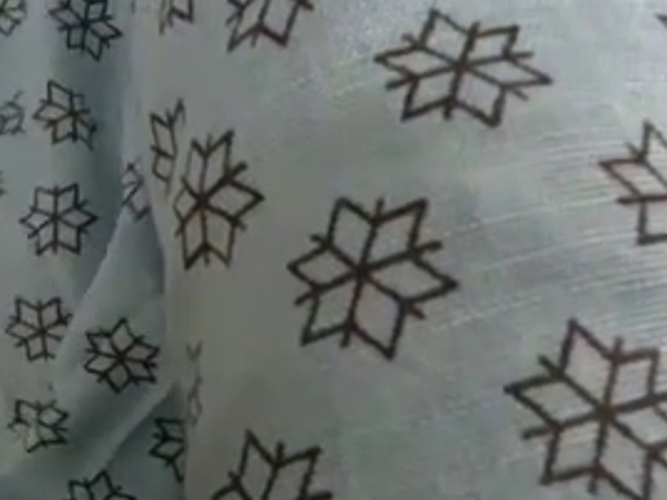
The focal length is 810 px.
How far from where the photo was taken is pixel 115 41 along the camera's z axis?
0.126m

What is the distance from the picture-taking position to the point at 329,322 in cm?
6.1

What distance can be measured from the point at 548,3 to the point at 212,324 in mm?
38

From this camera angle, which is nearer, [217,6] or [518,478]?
[518,478]

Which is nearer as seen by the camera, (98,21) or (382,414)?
(382,414)

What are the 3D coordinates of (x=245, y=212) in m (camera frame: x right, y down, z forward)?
(-0.007, -0.003, 0.068)

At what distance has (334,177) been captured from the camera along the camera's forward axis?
0.208 ft

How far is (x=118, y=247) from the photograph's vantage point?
11.4cm

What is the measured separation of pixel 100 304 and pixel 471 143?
0.220 feet

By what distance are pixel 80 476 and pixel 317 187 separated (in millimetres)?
64

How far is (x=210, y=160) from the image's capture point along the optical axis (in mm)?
71

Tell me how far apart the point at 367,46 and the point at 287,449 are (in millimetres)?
32

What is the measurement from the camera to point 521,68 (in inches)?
2.47

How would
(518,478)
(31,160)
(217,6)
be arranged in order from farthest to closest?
(31,160) > (217,6) > (518,478)

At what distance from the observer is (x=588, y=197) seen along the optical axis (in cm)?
5.9

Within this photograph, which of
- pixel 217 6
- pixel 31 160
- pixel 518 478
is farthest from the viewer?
pixel 31 160

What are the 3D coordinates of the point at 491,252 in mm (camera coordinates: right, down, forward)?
(12, 0, 58)

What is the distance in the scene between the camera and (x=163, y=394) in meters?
0.110

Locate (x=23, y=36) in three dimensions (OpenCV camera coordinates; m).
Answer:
(-0.047, -0.032, 0.129)

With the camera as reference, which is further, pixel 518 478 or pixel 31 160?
pixel 31 160

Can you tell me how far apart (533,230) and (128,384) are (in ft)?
0.224

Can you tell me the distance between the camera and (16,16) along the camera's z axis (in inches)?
5.15
